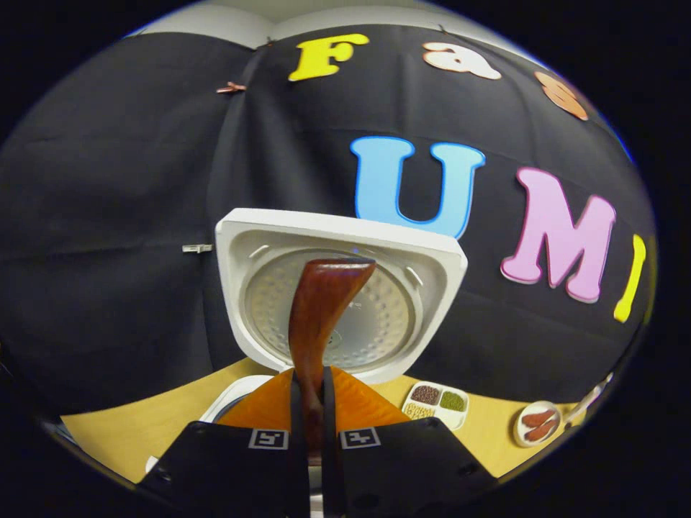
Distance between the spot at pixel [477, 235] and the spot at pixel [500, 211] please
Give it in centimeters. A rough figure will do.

Close to 9 cm.

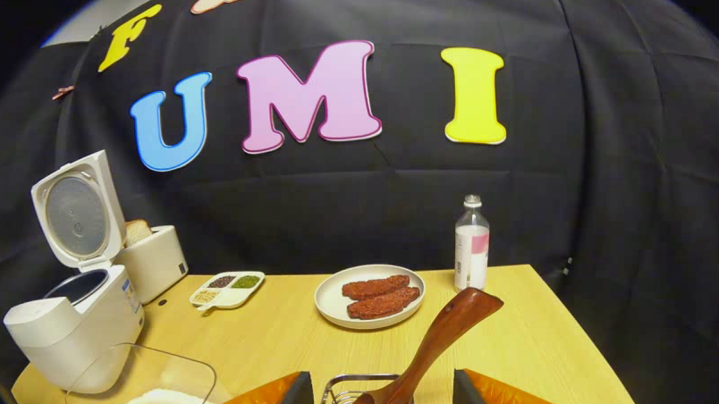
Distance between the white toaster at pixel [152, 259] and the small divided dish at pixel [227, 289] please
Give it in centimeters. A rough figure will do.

Close to 24 cm.

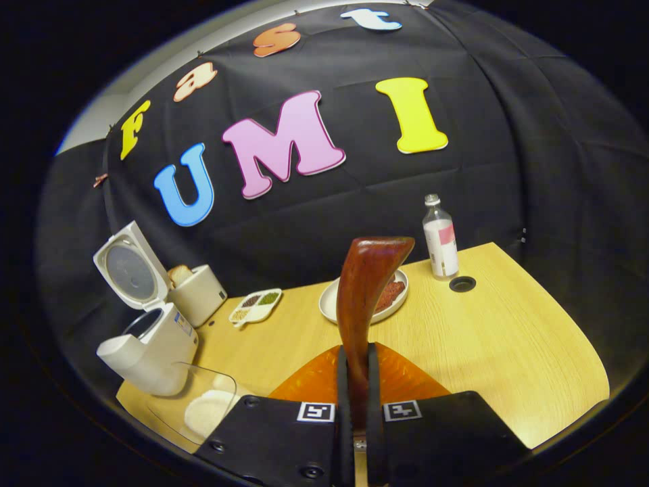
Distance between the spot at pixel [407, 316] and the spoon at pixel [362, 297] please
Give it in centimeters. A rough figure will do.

Close to 30 cm.

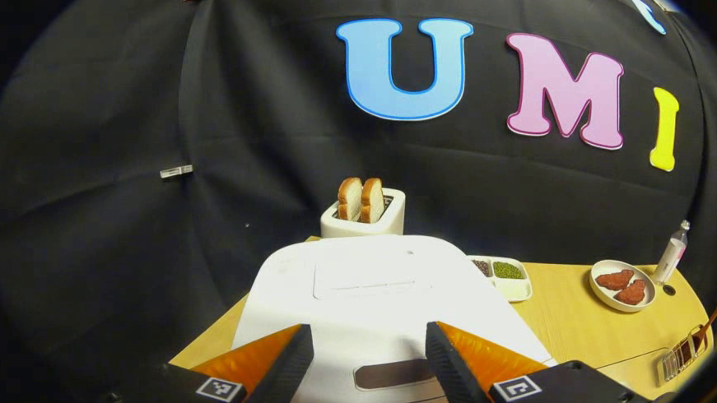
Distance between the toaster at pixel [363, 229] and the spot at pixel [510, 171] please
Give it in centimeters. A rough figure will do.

Close to 39 cm.

